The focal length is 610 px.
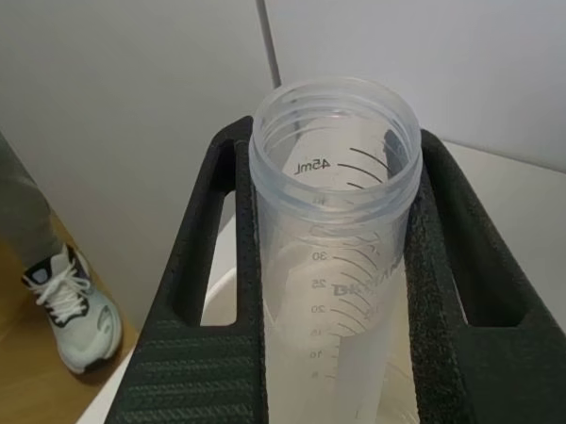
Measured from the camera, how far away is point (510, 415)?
69mm

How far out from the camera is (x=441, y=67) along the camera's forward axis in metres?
0.305

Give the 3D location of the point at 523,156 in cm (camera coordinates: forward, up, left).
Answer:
(32.6, 3.0, -12.8)

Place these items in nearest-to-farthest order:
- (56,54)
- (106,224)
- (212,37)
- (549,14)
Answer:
(549,14) < (212,37) < (56,54) < (106,224)

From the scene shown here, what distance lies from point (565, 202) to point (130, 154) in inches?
16.24

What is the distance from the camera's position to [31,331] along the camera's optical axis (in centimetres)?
122.3

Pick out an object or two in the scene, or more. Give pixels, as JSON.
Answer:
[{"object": "empty test tube", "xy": [336, 218]}]

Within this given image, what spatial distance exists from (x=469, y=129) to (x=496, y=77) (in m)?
0.042

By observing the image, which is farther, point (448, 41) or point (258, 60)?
point (258, 60)

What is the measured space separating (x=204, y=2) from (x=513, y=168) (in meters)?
0.203

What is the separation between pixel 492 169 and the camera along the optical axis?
0.329 meters

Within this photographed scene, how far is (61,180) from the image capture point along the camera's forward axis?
0.759 meters

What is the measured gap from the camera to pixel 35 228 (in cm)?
109.4

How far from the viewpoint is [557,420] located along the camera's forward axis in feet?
0.225

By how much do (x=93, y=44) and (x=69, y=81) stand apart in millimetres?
87

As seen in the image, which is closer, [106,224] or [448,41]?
[448,41]

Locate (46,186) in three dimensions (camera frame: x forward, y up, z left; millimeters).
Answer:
(800, 35, 313)

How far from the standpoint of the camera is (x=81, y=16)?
0.446 m
